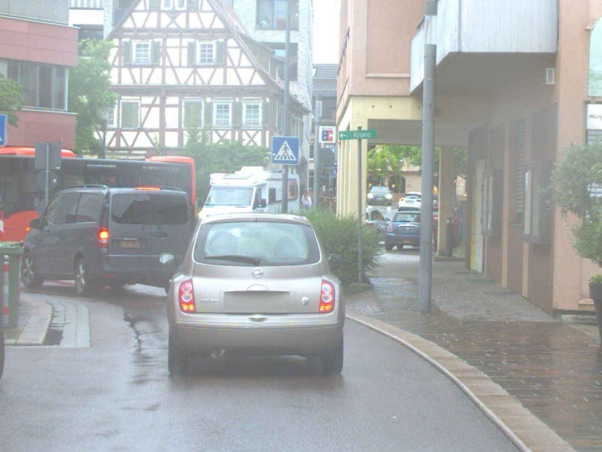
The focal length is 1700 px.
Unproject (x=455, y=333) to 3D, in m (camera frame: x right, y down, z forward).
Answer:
(1.94, 1.34, 21.31)

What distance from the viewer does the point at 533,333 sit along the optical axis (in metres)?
21.4

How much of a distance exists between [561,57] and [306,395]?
35.3 feet

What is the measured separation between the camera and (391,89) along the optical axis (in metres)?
32.6

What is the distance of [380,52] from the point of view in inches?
1285

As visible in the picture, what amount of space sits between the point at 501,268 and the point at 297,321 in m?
17.7

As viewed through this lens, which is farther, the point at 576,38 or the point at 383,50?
the point at 383,50

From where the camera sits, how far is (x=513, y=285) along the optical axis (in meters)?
30.3

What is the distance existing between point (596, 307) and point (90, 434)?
13.1 meters

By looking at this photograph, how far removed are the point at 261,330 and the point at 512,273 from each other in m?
16.0

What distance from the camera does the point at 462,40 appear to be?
2429cm

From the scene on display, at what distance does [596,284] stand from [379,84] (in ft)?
33.4

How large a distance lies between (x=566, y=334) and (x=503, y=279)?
1059 cm

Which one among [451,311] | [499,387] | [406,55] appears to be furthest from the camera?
[406,55]

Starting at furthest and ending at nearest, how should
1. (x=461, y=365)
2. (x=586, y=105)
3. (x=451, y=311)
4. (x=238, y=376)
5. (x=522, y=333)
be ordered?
(x=451, y=311)
(x=586, y=105)
(x=522, y=333)
(x=461, y=365)
(x=238, y=376)

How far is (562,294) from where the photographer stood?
954 inches

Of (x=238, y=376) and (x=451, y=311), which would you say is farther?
(x=451, y=311)

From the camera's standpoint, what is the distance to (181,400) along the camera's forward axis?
15.0 meters

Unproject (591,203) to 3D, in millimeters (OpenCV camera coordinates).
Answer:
(3304, -254, 19264)

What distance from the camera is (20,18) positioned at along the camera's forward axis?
56368 mm

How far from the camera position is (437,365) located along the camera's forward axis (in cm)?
1718

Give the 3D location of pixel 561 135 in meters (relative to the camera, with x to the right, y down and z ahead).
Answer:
(3.83, -1.32, 24.84)

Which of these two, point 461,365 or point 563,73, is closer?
point 461,365
